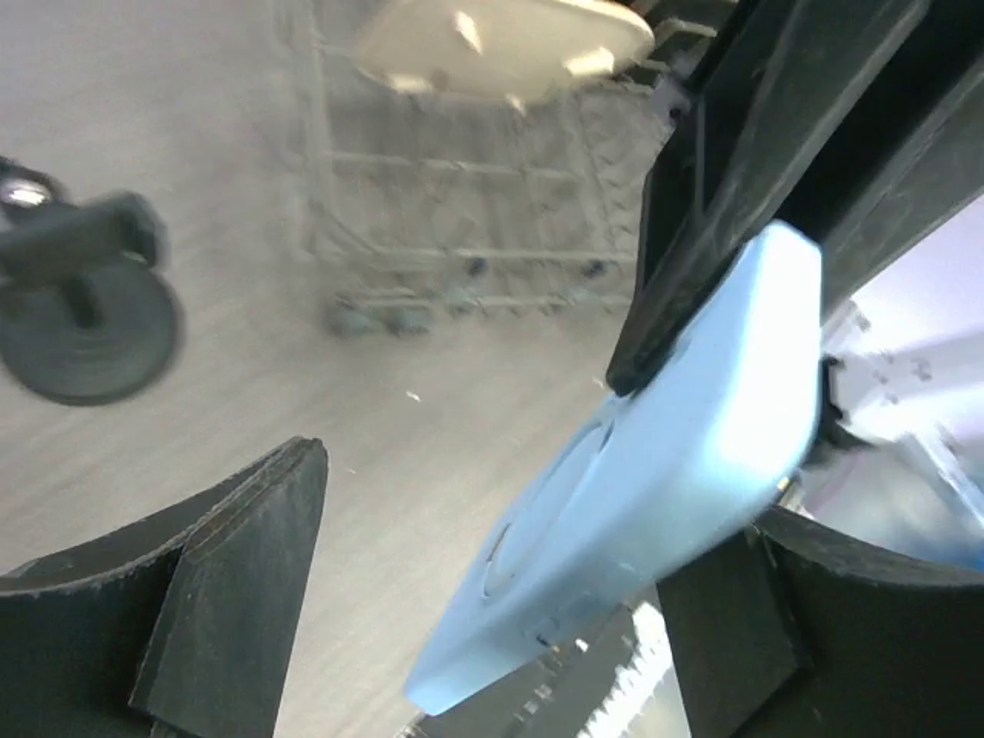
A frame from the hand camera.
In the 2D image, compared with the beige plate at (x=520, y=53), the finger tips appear lower.
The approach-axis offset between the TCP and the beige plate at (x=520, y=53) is 37.0 cm.
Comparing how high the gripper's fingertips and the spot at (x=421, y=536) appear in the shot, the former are higher.
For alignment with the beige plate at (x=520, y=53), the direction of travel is right.
